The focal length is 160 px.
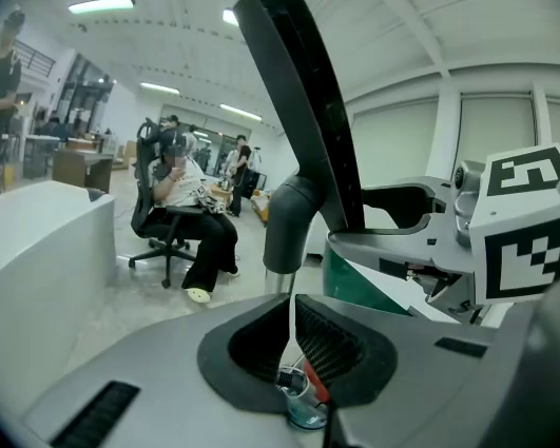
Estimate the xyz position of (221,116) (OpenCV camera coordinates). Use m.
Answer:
(-1.941, -3.469, 4.433)

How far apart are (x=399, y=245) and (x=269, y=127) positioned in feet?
18.933

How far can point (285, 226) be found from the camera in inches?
4.79

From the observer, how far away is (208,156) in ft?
15.010

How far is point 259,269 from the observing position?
1.719m

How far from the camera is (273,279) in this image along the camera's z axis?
0.149m

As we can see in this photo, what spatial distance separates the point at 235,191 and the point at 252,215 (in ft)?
2.493

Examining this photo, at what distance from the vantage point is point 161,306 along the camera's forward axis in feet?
2.873

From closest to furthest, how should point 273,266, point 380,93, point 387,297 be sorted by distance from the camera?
point 273,266
point 387,297
point 380,93

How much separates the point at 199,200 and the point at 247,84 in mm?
3517

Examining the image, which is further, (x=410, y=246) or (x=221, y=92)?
(x=221, y=92)

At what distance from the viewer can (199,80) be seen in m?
2.920

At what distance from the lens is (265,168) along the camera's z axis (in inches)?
207.22

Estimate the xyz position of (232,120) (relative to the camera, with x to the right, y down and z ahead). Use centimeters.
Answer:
(-159.5, -334.6, 453.7)

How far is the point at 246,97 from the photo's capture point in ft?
11.646

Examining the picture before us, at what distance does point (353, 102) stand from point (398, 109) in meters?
0.919

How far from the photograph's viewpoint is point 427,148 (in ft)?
4.032

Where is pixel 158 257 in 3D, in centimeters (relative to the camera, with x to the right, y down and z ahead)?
(-112.6, 32.3, 129.2)

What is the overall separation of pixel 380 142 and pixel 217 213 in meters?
2.262

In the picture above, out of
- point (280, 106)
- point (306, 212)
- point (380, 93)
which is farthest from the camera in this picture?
point (380, 93)

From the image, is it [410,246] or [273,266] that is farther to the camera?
[273,266]

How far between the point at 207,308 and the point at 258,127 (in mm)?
5353

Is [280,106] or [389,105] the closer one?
[280,106]
